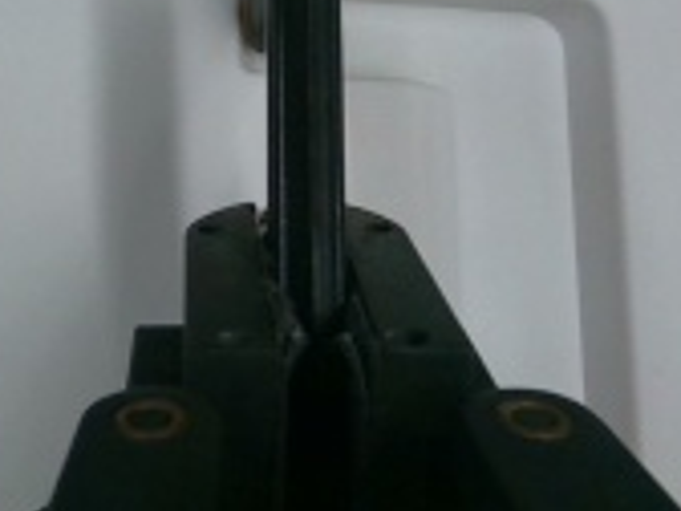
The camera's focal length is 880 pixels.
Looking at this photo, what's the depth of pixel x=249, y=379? 3.1 inches
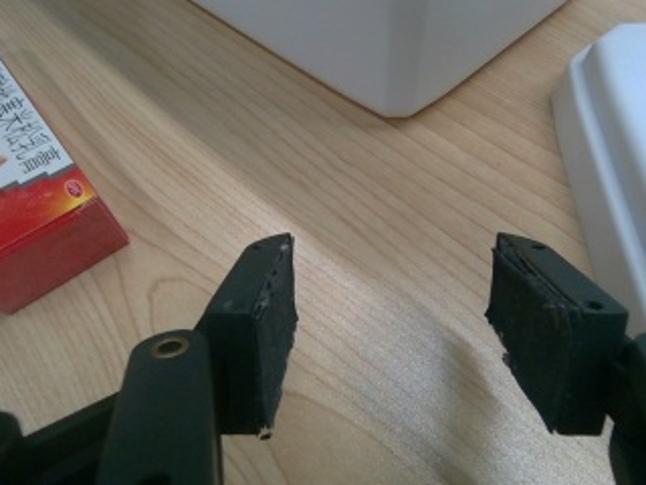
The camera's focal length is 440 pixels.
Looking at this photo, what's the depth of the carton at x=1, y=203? 5.1 inches
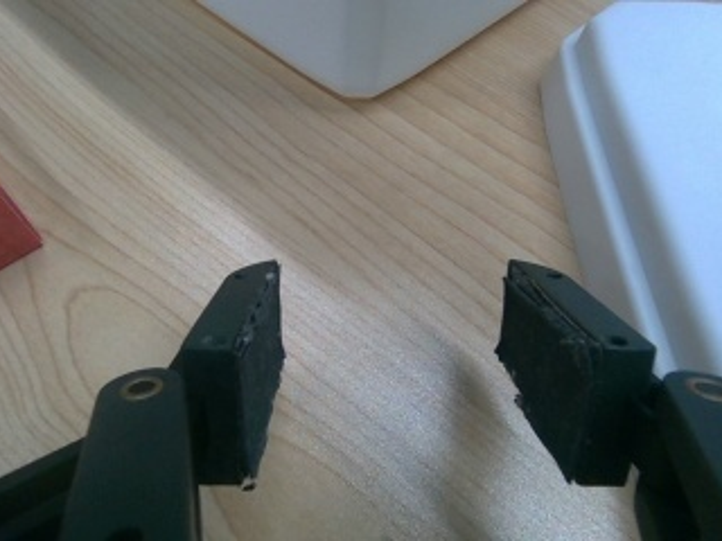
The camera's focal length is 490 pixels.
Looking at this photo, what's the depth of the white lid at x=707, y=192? 4.6 inches
